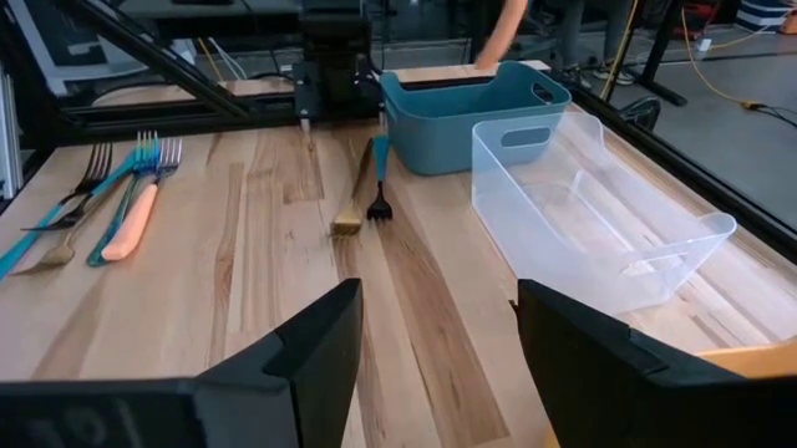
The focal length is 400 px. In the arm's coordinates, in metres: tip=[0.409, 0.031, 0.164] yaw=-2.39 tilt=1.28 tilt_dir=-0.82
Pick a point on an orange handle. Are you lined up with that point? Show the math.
Orange handle: pixel (126, 240)
Where the gripper would land if it went straight down: below the image
Gap right in the image ≈ -0.261 m
Gap up in the image ≈ 0.196 m
Image right, in the arm's axes = (cos(yaw), sin(yaw)) = (cos(-2.39), sin(-2.39)) = (-0.731, -0.683)
Image up, in the arm's axes = (-sin(yaw), cos(yaw)) = (0.683, -0.731)
Move = gap right × image right + gap up × image up = -0.261 × (-0.731, -0.683) + 0.196 × (0.683, -0.731) = (0.325, 0.035) m
Goal = tip + move = (0.409, 0.031) + (0.325, 0.035) = (0.734, 0.066) m
Length of the move = √(0.325² + 0.035²) = 0.327 m
Lined up (within 0.02 m)? 0.327 ≥ 0.02, so no
